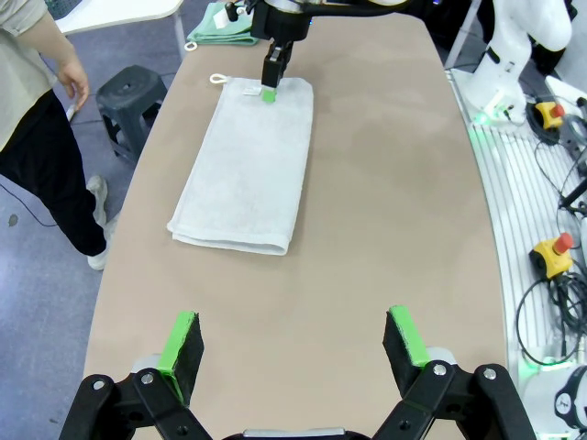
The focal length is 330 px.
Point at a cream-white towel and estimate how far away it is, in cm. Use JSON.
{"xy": [249, 165], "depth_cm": 51.4}
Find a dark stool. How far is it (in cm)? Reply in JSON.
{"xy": [133, 92], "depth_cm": 124.8}
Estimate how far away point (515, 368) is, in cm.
50.4
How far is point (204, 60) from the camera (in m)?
0.646
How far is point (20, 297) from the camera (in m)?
1.235
